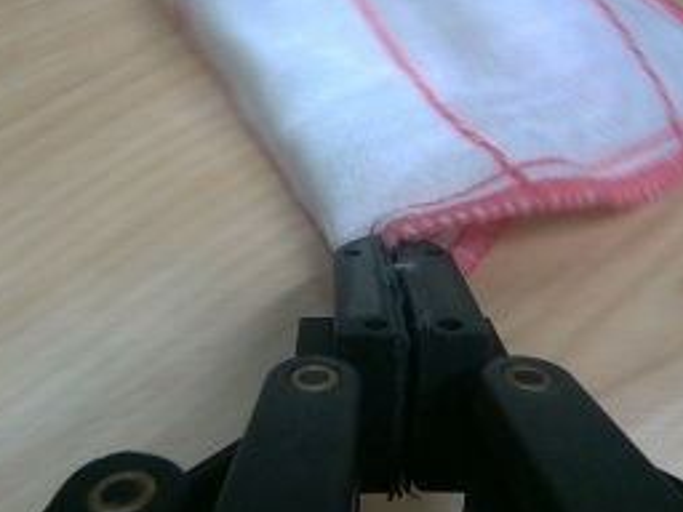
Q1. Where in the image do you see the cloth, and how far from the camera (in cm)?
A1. 489,68, 13 cm

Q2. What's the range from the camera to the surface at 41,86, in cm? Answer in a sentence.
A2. The estimated depth of the surface at 41,86 from the camera is 14 cm.

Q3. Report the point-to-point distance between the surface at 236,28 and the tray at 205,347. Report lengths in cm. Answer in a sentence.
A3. The camera can't see the tray from here.

